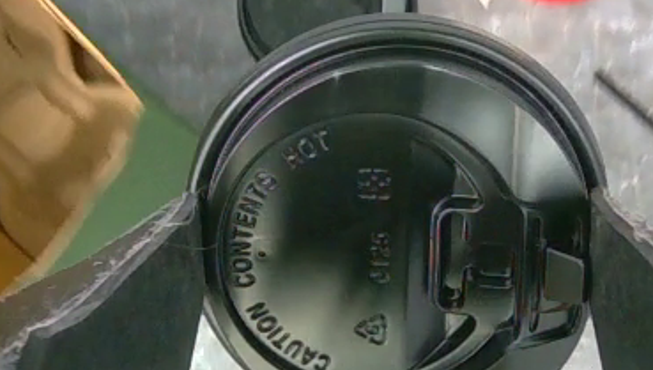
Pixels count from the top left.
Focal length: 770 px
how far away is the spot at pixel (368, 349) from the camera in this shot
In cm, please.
15.7
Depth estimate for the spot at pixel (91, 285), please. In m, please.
0.103
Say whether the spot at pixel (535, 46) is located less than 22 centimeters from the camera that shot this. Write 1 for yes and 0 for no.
0
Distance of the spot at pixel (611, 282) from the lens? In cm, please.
12.7
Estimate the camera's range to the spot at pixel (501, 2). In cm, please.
49.1
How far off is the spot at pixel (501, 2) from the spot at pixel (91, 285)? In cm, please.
43.6
